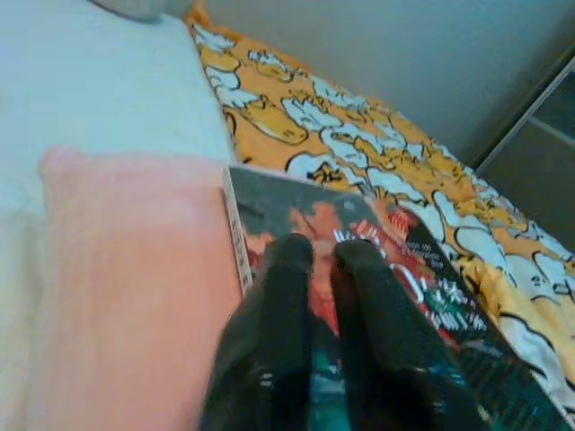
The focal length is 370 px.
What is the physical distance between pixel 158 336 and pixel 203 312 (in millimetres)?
19

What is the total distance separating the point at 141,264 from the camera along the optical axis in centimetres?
16.6

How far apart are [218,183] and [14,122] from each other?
28.9cm

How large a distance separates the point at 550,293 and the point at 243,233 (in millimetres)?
631

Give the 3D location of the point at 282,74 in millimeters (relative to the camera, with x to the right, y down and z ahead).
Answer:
(-21, -359, 916)

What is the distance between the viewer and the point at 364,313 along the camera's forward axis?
6.8 cm

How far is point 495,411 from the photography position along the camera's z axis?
0.488ft

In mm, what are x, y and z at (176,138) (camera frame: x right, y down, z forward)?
(-149, -101, 473)

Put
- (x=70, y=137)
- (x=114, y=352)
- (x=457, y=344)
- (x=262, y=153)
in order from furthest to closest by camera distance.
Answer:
1. (x=262, y=153)
2. (x=70, y=137)
3. (x=457, y=344)
4. (x=114, y=352)

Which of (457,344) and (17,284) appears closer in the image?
(457,344)

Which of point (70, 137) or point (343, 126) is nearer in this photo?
point (70, 137)

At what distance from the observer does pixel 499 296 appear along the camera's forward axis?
39.8cm

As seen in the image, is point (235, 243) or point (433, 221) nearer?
point (235, 243)

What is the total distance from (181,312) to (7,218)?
0.689ft

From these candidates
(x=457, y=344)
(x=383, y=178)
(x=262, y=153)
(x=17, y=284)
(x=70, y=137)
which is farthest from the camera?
(x=383, y=178)

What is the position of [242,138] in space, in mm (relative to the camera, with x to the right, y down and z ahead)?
(-73, -115, 543)

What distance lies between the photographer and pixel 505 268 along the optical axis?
1.947 ft

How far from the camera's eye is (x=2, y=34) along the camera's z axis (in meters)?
0.472

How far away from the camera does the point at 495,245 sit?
2.135ft

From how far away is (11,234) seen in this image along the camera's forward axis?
261 millimetres

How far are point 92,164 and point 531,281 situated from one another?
653mm

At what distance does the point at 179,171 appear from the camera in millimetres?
211

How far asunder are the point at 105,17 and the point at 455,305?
0.793 m
